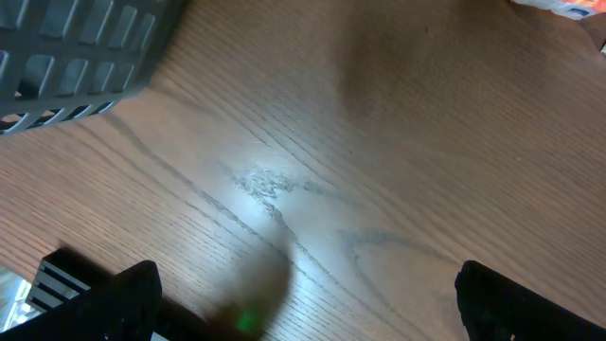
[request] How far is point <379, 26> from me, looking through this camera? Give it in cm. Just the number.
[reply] 23.1
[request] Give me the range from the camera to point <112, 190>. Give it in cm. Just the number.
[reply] 28.7
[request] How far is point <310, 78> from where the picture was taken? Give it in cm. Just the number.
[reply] 24.5
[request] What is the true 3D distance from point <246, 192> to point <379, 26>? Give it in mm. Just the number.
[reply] 172
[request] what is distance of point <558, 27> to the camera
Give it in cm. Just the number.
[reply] 21.8
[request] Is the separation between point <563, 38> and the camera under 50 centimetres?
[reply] yes
